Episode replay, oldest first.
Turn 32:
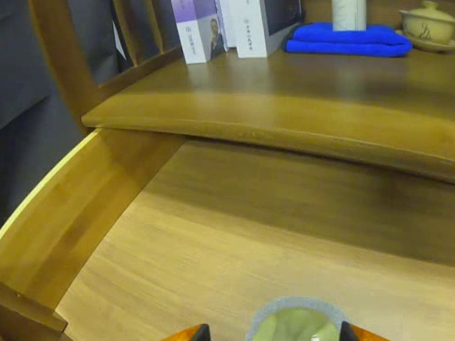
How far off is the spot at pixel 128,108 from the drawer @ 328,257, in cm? 22.4 centimetres.
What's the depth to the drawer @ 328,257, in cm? 20.4 centimetres.
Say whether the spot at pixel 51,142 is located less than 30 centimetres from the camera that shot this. Nope.
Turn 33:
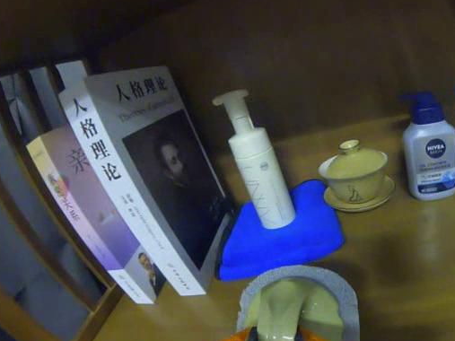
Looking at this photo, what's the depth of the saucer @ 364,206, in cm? 29.4 centimetres.
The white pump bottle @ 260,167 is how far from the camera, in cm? 30.4 centimetres.
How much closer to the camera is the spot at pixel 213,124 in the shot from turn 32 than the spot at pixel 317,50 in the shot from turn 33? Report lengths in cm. 13.2 centimetres.
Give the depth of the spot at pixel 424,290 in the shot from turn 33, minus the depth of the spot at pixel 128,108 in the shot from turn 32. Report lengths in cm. -8.3 centimetres.
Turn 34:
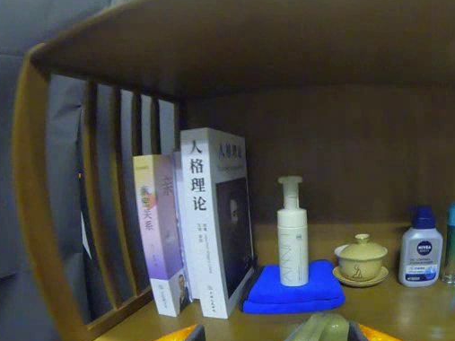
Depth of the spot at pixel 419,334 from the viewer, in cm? 21.6 centimetres.
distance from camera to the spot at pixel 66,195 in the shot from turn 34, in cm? 75.7 centimetres.
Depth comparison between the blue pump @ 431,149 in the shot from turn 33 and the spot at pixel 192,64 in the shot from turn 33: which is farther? The spot at pixel 192,64 in the shot from turn 33.
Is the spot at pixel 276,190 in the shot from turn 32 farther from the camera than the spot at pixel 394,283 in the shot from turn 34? Nope.
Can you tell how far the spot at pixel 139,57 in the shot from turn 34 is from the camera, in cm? 30.9 centimetres.
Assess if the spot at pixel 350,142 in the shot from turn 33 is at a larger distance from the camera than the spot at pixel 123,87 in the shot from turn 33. Yep.
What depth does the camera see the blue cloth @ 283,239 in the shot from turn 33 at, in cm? 28.2 centimetres.
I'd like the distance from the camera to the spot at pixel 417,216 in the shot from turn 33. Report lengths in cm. 25.9 centimetres.
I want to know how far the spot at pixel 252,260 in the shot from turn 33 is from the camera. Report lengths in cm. 28.0 centimetres.
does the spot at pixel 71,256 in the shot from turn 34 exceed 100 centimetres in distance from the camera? Nope.
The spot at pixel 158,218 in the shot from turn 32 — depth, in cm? 28.3 centimetres.
